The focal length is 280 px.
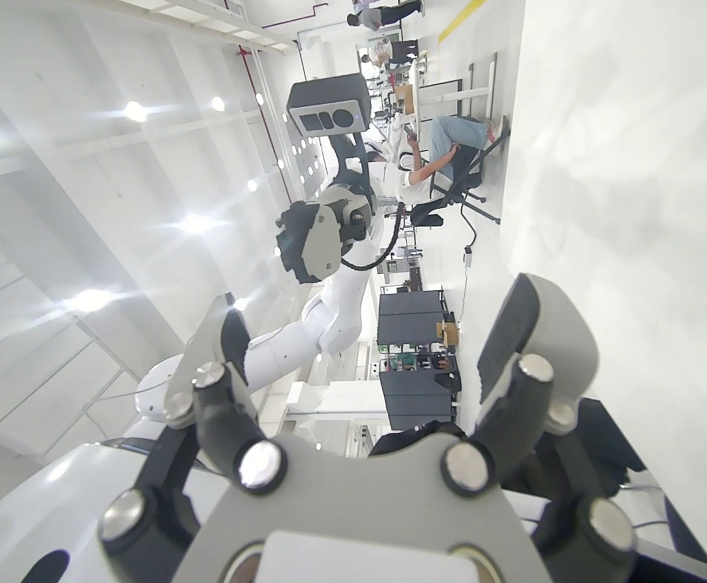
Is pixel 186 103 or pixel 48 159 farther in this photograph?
pixel 186 103

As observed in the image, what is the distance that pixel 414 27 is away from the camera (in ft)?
15.51

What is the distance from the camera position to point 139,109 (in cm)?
429.0

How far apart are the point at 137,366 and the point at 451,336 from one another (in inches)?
203.12

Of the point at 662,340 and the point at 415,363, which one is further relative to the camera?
the point at 415,363

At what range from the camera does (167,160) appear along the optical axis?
453.5 cm

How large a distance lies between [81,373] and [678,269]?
215.84 inches

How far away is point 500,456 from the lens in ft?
0.21

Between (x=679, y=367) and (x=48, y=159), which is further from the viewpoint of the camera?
(x=48, y=159)

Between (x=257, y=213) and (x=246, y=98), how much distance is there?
264.0 cm

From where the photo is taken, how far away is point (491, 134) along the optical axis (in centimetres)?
205.7

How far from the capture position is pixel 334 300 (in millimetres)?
539

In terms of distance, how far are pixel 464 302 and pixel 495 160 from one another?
2516 mm

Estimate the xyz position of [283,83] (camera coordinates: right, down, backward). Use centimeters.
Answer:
(-164.6, -494.0, -617.9)

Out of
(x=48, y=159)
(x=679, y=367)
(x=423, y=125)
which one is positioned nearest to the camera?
(x=679, y=367)

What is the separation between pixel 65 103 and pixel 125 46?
1.38 meters

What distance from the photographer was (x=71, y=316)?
12.664ft

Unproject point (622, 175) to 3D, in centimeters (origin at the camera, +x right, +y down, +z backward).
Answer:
(20.7, -8.9, -19.1)

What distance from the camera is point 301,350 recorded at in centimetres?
57.2

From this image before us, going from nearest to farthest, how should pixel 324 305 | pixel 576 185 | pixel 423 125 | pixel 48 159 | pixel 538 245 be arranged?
1. pixel 576 185
2. pixel 538 245
3. pixel 324 305
4. pixel 423 125
5. pixel 48 159

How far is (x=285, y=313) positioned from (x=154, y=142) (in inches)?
159.46

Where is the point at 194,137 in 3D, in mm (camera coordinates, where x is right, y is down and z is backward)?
(-2867, -2796, -4892)

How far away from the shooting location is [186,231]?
4833mm
